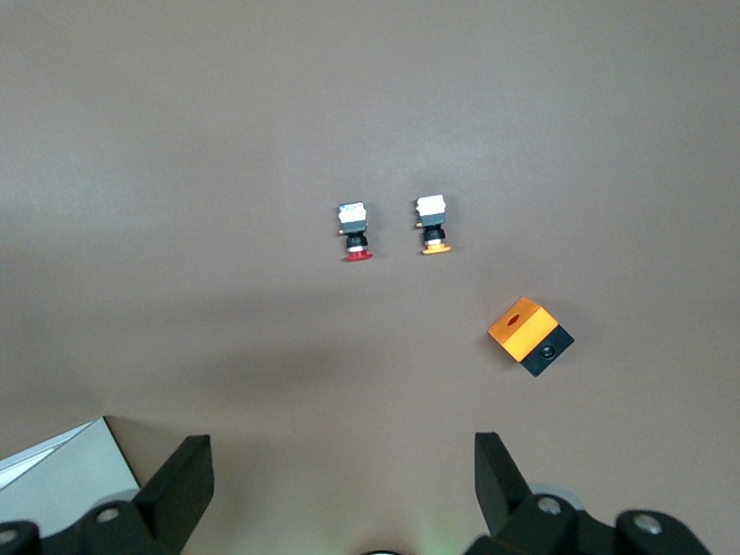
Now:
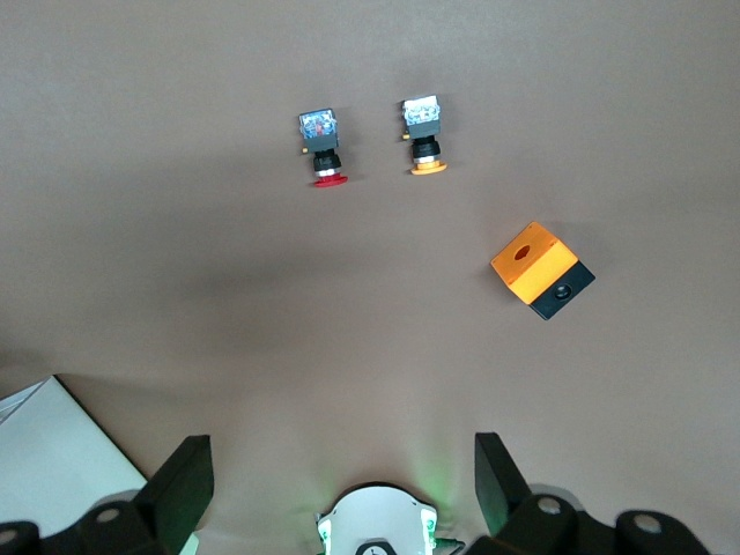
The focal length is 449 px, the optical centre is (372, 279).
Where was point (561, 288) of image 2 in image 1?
[546, 348]
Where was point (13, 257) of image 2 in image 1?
[96, 307]
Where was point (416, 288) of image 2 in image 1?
[425, 351]
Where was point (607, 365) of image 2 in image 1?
[599, 434]
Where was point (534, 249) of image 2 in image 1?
[522, 316]
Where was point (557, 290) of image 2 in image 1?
[543, 350]
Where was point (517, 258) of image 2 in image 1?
[509, 324]
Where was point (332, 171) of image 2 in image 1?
[360, 248]
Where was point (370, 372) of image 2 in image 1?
[382, 430]
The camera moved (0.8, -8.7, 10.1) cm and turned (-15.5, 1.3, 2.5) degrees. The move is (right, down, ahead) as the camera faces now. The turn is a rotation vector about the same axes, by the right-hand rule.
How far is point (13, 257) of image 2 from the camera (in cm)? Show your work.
In image 1: (96, 307)
Lens distortion: small
Corrected for the turn = (96, 307) rotated by (15.5, -1.3, -2.5) degrees = (76, 196)
Disparity in x = 76 - 13 = 63 px
Pixels from centre = 76 - 372 = -296 px
Depth = (focal length · move right - pixels from centre · move ahead) / disparity = (449 · 0.8 - (-296) · 10.1) / 63 = (359.2 - (-2989.6)) / 63 = 3348.8 / 63 = 53.2 cm
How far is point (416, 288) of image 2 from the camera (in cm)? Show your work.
In image 1: (425, 351)
Lens distortion: small
Corrected for the turn = (425, 351) rotated by (15.5, -1.3, -2.5) degrees = (415, 227)
Disparity in y = 227 - 288 = -61 px
Pixels from centre = 227 - 279 = -52 px
Depth = (focal length · move down - pixels from centre · move ahead) / disparity = (449 · (-8.7) - (-52) · 10.1) / (-61) = (-3906.3 - (-525.2)) / (-61) = -3381.1 / (-61) = 55.4 cm
